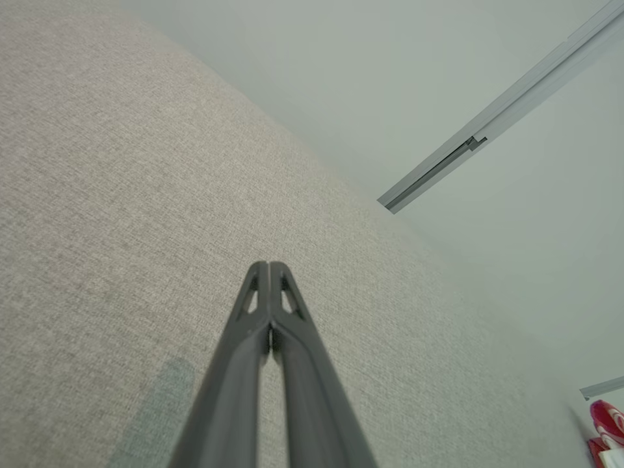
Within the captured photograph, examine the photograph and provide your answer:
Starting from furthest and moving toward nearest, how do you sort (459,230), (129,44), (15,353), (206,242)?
(459,230) > (129,44) > (206,242) > (15,353)

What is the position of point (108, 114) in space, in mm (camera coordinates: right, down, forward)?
(-134, -79, 193)

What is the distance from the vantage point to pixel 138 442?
11.5 centimetres

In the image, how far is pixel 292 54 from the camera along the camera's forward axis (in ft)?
1.797

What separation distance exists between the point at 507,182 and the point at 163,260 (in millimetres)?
666

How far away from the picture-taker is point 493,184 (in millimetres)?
650

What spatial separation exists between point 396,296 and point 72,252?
24.6 centimetres

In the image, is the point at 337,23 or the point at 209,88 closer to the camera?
the point at 209,88

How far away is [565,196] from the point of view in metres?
0.639

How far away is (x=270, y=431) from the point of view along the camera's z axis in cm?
15.0

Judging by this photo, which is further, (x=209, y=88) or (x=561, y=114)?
(x=561, y=114)

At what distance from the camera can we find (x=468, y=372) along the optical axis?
297 mm

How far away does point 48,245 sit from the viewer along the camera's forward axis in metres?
0.127

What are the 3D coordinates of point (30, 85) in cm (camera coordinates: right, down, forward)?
(-16.8, -8.9, 16.6)

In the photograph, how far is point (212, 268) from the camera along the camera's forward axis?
0.178 meters

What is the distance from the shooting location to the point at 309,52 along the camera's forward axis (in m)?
0.545

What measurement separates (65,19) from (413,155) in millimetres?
564

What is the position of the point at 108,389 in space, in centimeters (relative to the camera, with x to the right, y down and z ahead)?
(-7.9, 6.1, 11.7)

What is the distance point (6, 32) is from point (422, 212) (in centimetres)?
70.0

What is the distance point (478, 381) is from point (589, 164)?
512 mm

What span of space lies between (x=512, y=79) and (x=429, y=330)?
456 millimetres

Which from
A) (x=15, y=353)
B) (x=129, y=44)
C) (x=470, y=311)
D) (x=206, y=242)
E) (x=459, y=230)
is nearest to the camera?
(x=15, y=353)

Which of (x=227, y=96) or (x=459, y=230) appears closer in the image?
(x=227, y=96)
